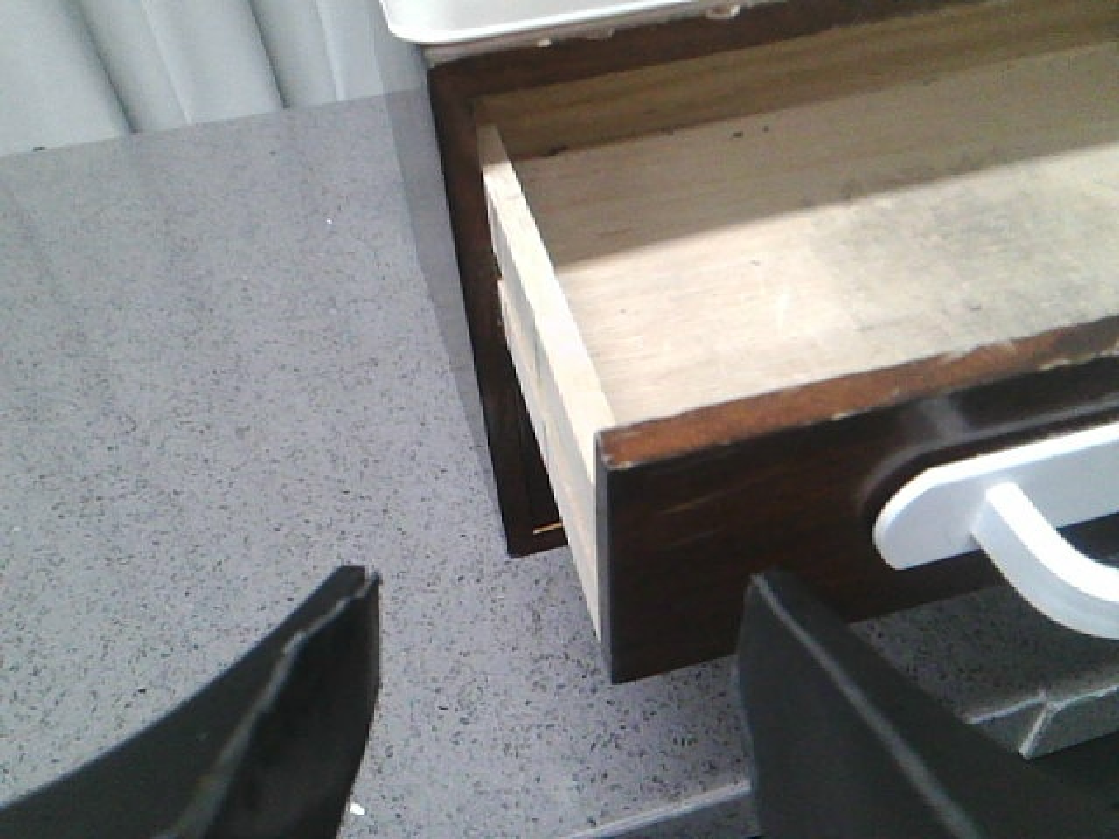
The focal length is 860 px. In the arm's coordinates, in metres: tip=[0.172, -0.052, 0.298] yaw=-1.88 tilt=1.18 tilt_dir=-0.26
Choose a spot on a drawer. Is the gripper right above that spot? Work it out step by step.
Drawer: at (733, 525)
Going straight down, the gripper lands: below the picture
Gap right in the picture ≈ 0.032 m
Gap up in the picture ≈ 0.043 m
Picture right, in the arm's axes = (cos(yaw), sin(yaw)) = (cos(-1.88), sin(-1.88)) = (-0.304, -0.953)
Picture up, in the arm's axes = (-sin(yaw), cos(yaw)) = (0.953, -0.304)
Move = gap right × picture right + gap up × picture up = 0.032 × (-0.304, -0.953) + 0.043 × (0.953, -0.304) = (0.031, -0.044) m
New position = tip + move = (0.172, -0.052) + (0.031, -0.044) = (0.203, -0.096) m
Distance to move = √(0.031² + (-0.044)²) = 0.054 m
Lined up (within 0.02 m)? 0.054 ≥ 0.02, so no
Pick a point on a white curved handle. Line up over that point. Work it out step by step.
White curved handle: at (1014, 525)
Going straight down, the gripper lands: below the picture
Gap right in the picture ≈ 0.085 m
Gap up in the picture ≈ 0.042 m
Picture right, in the arm's axes = (cos(yaw), sin(yaw)) = (cos(-1.88), sin(-1.88)) = (-0.304, -0.953)
Picture up, in the arm's axes = (-sin(yaw), cos(yaw)) = (0.953, -0.304)
Move = gap right × picture right + gap up × picture up = 0.085 × (-0.304, -0.953) + 0.042 × (0.953, -0.304) = (0.014, -0.094) m
New position = tip + move = (0.172, -0.052) + (0.014, -0.094) = (0.186, -0.146) m
Distance to move = √(0.014² + (-0.094)²) = 0.095 m
Lined up to begin with (within 0.02 m)? 0.095 ≥ 0.02, so no
